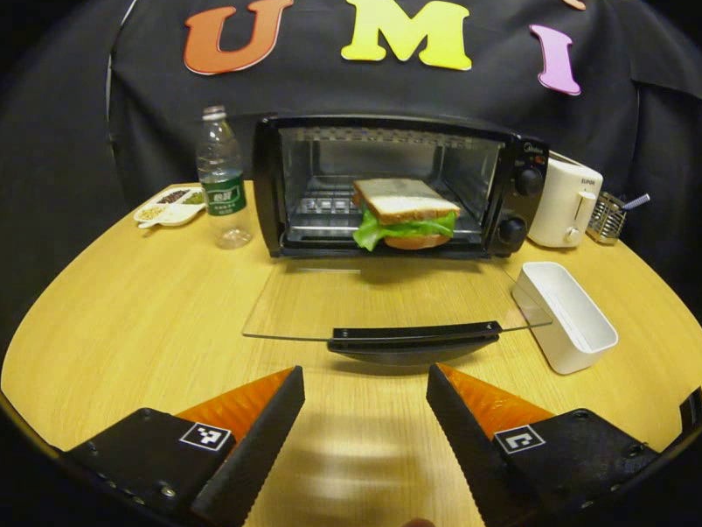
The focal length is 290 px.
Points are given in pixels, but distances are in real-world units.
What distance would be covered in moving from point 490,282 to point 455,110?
56.9cm

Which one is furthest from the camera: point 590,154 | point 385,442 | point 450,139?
point 590,154

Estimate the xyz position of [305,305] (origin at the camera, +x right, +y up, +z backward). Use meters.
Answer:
(-0.048, -0.049, -0.285)

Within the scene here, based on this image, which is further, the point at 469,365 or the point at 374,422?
the point at 469,365

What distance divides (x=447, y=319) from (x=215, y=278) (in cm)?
27.3

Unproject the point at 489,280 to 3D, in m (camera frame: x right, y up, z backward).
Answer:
(0.175, -0.026, -0.323)

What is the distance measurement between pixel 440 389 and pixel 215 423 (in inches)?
4.14

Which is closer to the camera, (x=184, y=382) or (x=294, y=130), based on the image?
(x=184, y=382)

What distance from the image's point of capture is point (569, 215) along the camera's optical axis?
1.120ft

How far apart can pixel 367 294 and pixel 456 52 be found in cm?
75.5

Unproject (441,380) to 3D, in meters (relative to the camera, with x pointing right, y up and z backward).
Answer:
(0.043, -0.066, -0.122)

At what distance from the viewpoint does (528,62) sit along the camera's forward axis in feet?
1.54

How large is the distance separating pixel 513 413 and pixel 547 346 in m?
0.18

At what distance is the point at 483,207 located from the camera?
31.1 centimetres

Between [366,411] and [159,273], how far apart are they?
1.061 ft

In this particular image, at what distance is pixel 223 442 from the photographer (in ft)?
0.22

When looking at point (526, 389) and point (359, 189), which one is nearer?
point (526, 389)

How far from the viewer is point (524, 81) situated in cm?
51.4

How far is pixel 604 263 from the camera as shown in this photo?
35.5 cm

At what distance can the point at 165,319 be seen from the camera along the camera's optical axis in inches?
9.92

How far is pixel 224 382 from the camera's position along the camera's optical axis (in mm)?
199

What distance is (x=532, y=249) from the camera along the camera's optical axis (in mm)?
391

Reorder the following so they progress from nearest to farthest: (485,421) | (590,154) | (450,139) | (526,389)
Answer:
(485,421) → (526,389) → (450,139) → (590,154)
